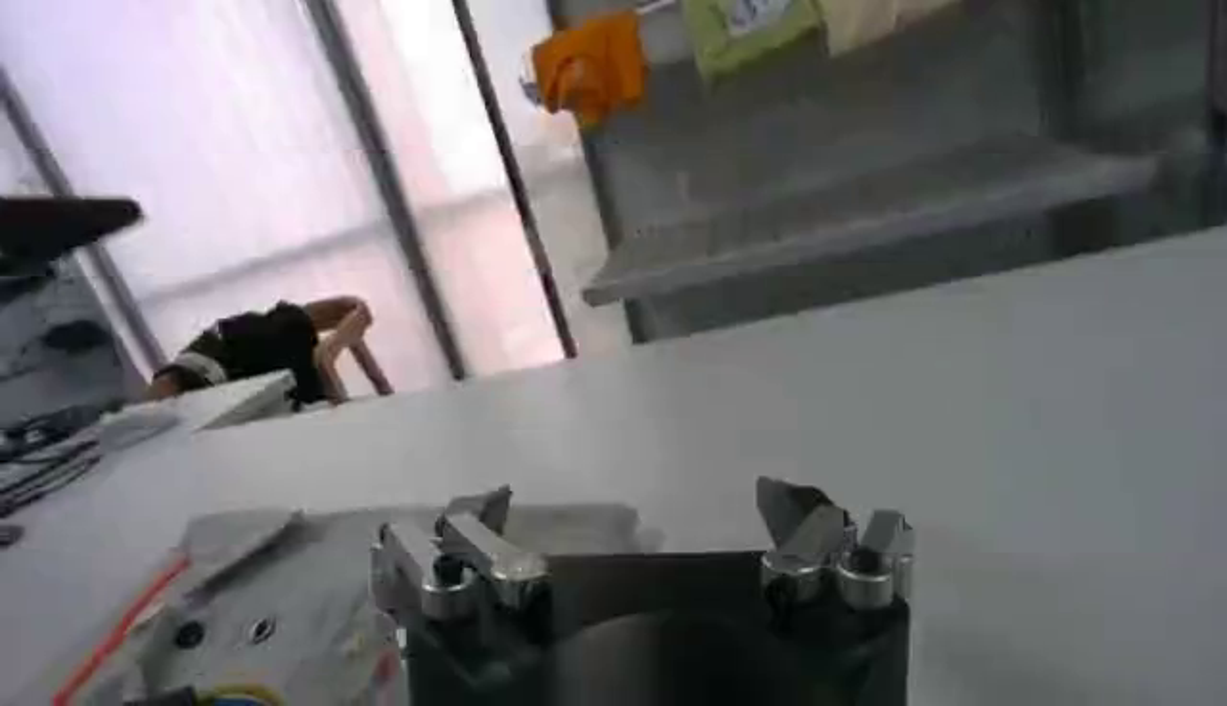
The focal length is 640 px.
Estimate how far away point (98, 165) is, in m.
2.092
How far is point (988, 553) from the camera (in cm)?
25.7
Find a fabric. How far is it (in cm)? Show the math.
Location: (589, 68)
Opposite edges: (538, 87), (644, 57)
Size in pixels = sqrt((644 - 538)^2 + (87 - 57)^2) = 110 px
Physical size: about 18.0 cm
Depth = focal length * physical size / size in pixels = 640 * 18.0 / 110 = 104.7 cm
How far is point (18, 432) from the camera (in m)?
0.948
